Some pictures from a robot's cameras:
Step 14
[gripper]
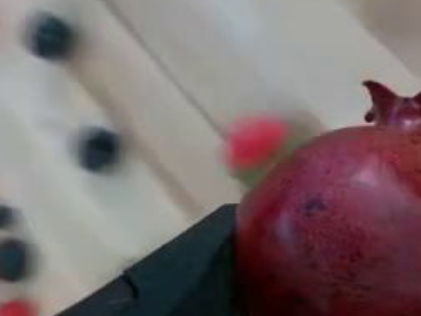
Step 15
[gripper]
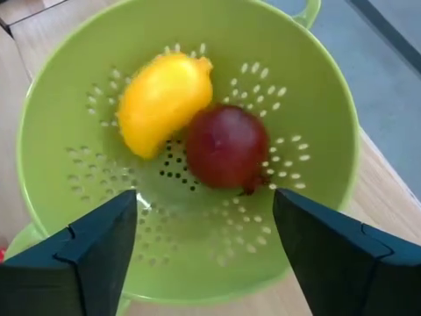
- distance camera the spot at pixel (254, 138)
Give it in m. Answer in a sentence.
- Seen from the camera, the spot at pixel (254, 138) lies at a depth of 0.15 m.
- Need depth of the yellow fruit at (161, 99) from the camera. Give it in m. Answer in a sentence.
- The yellow fruit at (161, 99) is at a depth of 0.16 m.
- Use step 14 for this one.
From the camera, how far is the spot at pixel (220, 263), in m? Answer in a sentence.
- The depth of the spot at pixel (220, 263) is 0.09 m.
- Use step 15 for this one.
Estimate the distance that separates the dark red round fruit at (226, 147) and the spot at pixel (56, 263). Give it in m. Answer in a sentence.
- In the real scene, the dark red round fruit at (226, 147) and the spot at pixel (56, 263) are separated by 0.10 m, point to point.
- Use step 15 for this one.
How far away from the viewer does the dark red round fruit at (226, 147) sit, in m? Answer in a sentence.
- In camera coordinates, the dark red round fruit at (226, 147) has a depth of 0.15 m.
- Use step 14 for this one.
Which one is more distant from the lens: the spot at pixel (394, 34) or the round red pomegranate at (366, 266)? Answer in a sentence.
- Of the pair the spot at pixel (394, 34) and the round red pomegranate at (366, 266), the one farther out is the spot at pixel (394, 34).
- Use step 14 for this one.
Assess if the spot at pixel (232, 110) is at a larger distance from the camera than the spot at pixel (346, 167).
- yes
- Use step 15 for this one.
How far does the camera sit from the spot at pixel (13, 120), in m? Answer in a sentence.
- The photo places the spot at pixel (13, 120) at a depth of 0.36 m.
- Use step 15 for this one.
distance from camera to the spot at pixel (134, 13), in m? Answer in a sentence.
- Looking through the camera, the spot at pixel (134, 13) is about 0.15 m away.
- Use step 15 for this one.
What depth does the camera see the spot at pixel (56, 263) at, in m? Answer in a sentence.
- The range from the camera to the spot at pixel (56, 263) is 0.05 m.
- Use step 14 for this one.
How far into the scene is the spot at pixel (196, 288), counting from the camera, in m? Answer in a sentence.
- The spot at pixel (196, 288) sits 0.08 m from the camera.
